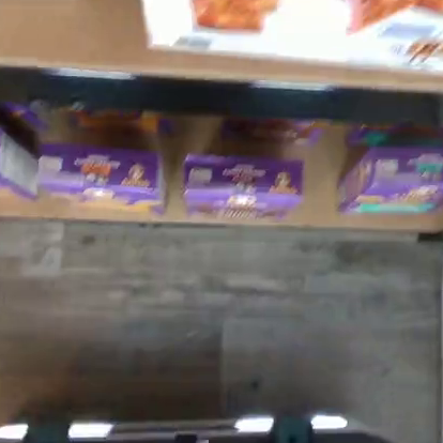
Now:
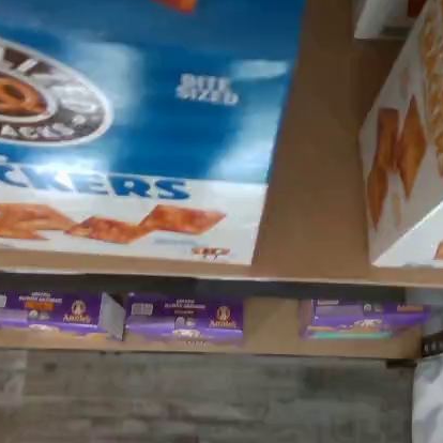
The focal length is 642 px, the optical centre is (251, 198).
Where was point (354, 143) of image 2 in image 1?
out of view
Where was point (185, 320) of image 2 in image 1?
[244, 186]
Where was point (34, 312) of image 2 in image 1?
[92, 176]
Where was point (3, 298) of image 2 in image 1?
[59, 161]
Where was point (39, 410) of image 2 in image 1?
[77, 281]
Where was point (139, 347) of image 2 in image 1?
[180, 219]
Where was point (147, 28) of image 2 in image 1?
out of view
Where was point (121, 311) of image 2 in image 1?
[165, 182]
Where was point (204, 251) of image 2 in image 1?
[422, 49]
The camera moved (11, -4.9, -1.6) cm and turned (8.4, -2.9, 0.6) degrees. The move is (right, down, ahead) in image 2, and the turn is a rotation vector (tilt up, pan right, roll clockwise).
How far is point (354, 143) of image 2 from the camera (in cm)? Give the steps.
In image 1: out of view, so can't triangulate
Depth: about 34.8 cm
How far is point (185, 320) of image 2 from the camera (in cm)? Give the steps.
In image 1: (244, 186)
Lens distortion: small
Without the rotation = (244, 186) rotated by (-8.4, 2.9, -0.6) degrees = (277, 281)
Shift in x = 277 - 185 = 92 px
Pixels from centre = 277 - 251 = 26 px
Depth = (focal length * move right - pixels from centre * move ahead) / shift = (642 * 11 - 26 * (-1.6)) / 92 = (7062 - (-41.6)) / 92 = 7103.6 / 92 = 77.2 cm
